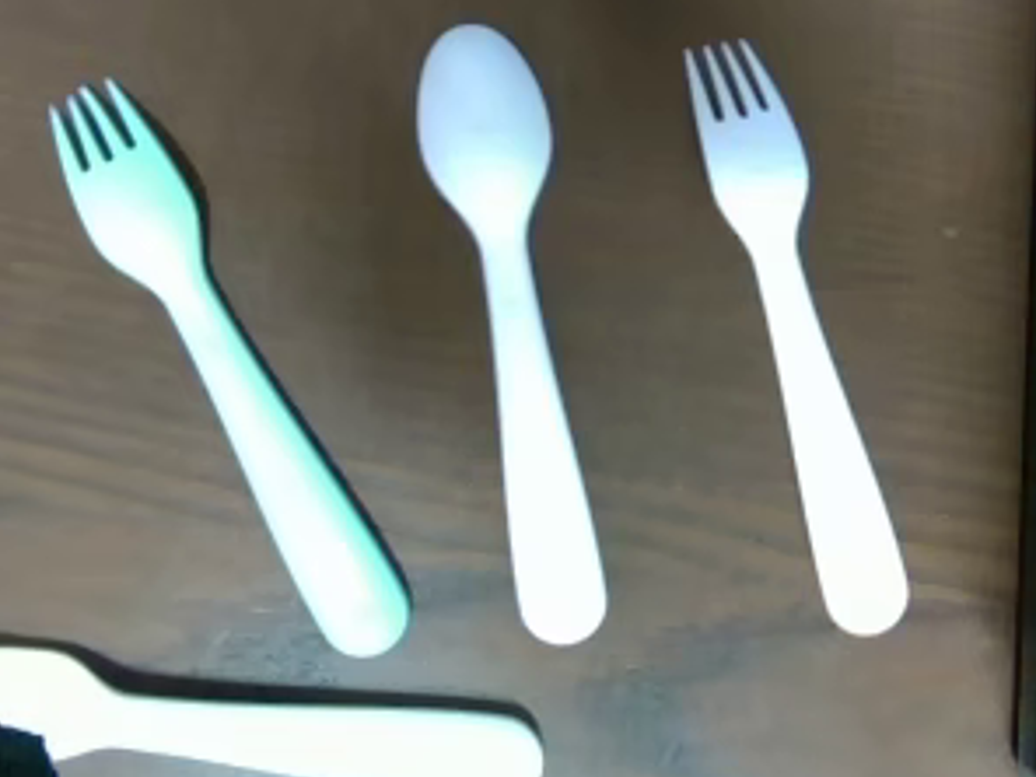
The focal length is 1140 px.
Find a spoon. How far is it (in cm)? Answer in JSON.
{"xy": [481, 110], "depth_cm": 28.9}
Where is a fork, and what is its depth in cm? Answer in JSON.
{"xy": [747, 127], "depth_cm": 29.6}
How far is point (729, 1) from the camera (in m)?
0.304
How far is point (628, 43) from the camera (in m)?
0.301
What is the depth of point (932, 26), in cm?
30.9
